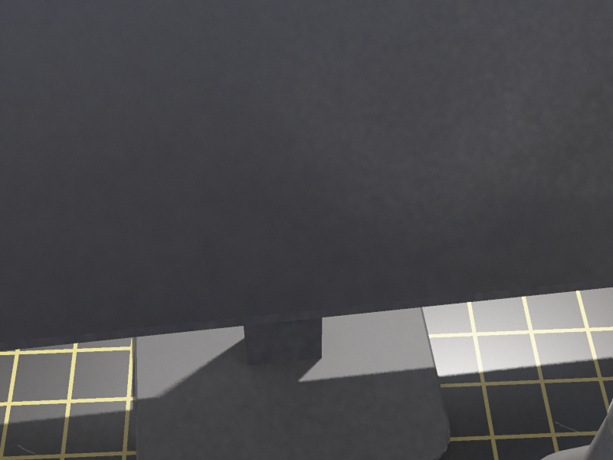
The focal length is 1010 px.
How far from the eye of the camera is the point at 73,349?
765 millimetres

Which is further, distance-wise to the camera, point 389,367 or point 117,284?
point 389,367

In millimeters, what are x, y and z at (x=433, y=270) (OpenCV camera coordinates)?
(83, 26, 660)

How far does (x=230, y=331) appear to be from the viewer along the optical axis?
762mm

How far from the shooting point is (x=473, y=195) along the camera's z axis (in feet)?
1.983

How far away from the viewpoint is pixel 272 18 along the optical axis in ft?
1.583

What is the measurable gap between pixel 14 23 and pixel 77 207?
0.133 meters

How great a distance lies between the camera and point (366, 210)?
23.76 inches

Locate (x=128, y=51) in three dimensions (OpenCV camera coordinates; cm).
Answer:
(-8.6, -8.6, 48.8)

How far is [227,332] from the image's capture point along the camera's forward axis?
2.499 ft

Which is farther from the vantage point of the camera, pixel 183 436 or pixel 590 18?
pixel 183 436

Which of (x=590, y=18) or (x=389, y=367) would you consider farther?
(x=389, y=367)

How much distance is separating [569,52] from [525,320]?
0.304 meters

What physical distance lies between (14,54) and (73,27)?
33 millimetres

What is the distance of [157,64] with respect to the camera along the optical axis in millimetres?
496

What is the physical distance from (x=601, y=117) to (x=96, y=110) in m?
0.276

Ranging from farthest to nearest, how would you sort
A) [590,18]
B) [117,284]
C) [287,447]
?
[287,447]
[117,284]
[590,18]

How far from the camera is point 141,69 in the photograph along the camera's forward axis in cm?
49.7

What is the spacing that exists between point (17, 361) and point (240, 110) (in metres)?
0.336

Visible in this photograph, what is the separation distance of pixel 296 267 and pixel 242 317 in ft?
0.203

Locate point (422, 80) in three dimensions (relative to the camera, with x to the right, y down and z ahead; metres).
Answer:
(0.060, -0.078, 0.526)

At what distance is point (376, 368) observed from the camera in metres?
0.741

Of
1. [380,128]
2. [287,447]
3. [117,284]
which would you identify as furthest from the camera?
[287,447]
